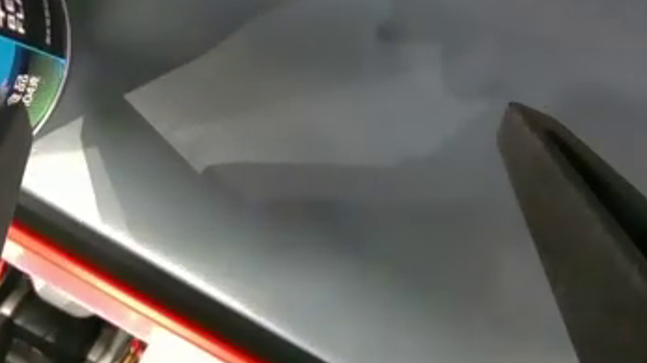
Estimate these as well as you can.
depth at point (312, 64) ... 14.3 cm
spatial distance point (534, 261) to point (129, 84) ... 10.2 cm
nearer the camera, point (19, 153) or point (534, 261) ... point (19, 153)
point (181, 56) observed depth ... 13.9 cm
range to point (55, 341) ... 80.8 cm
